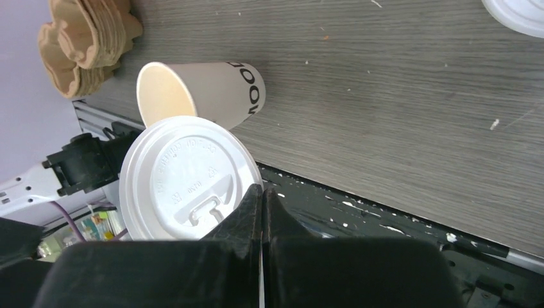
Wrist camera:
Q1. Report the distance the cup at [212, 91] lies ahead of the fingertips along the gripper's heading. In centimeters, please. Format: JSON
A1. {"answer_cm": 11.6}

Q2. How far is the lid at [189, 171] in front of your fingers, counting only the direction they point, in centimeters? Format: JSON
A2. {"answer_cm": 1.6}

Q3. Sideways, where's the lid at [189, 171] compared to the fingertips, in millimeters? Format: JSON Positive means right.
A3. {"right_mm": -43}

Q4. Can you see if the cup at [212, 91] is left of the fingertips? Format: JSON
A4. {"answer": true}

